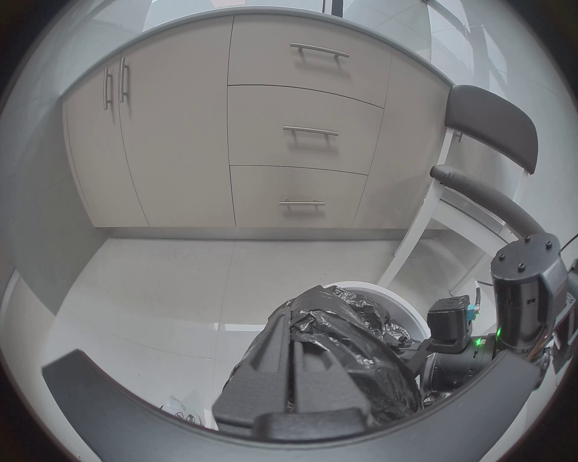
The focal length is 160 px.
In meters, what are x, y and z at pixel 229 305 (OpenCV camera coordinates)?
(-0.177, 0.221, 0.422)

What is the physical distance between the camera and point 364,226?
620 mm

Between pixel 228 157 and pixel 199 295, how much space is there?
0.432 metres

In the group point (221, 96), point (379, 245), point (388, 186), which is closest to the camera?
point (221, 96)

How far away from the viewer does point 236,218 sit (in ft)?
1.752

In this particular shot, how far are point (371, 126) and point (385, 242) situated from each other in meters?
0.586

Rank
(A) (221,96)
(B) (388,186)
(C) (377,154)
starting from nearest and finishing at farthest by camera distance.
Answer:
(A) (221,96)
(C) (377,154)
(B) (388,186)

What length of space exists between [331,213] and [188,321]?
0.587 m

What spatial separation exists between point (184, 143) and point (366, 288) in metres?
0.562

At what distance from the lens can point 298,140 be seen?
402 mm

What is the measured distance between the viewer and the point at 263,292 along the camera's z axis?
472 millimetres

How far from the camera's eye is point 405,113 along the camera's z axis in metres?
0.352

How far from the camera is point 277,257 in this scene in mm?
608

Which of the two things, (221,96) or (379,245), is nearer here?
(221,96)

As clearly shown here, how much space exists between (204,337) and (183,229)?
1.480 feet

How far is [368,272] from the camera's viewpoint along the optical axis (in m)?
0.574

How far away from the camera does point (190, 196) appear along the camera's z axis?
1.507 feet

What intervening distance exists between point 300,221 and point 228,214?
0.259m

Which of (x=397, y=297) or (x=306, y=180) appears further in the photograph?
(x=306, y=180)

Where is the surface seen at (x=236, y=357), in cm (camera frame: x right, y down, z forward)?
(-12.9, 31.1, 30.7)

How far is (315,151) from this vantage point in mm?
424

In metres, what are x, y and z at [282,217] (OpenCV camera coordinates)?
(-0.024, -0.051, 0.552)

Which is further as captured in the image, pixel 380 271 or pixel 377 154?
pixel 380 271
